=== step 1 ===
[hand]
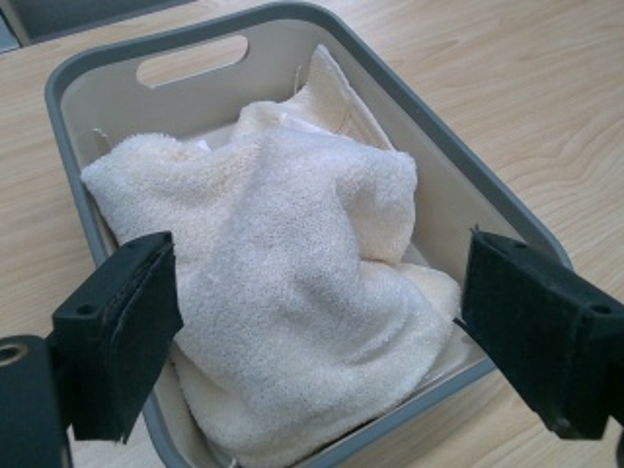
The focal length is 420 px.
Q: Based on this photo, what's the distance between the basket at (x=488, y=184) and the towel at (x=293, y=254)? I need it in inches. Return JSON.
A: {"result_in": 4.8}
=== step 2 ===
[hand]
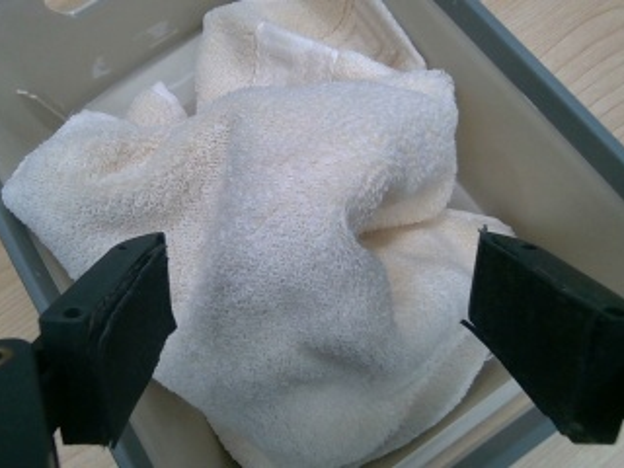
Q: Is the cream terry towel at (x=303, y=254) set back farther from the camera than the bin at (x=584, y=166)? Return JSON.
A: {"result": false}
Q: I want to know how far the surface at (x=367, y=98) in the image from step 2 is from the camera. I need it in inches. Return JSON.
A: {"result_in": 5.3}
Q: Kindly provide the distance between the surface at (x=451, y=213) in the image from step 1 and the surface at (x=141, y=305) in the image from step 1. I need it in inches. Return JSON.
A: {"result_in": 8.3}
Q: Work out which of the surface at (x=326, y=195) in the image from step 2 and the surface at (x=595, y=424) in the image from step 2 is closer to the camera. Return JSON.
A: {"result": "surface at (x=595, y=424) in the image from step 2"}
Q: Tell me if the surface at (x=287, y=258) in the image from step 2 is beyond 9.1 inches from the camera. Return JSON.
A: {"result": false}
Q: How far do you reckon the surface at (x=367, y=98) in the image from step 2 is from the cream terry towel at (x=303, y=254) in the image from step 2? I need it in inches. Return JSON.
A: {"result_in": 2.3}
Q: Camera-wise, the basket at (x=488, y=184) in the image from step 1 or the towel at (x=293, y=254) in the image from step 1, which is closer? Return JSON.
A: {"result": "towel"}
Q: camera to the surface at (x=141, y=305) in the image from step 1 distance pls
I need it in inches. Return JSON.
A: {"result_in": 3.0}
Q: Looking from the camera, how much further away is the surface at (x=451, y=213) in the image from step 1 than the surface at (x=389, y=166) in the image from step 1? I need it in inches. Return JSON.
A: {"result_in": 1.7}
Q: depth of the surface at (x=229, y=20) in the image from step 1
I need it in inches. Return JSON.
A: {"result_in": 11.2}
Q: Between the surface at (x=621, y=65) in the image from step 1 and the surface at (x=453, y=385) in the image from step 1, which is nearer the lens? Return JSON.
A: {"result": "surface at (x=453, y=385) in the image from step 1"}
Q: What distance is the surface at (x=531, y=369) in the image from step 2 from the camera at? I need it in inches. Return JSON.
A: {"result_in": 3.2}
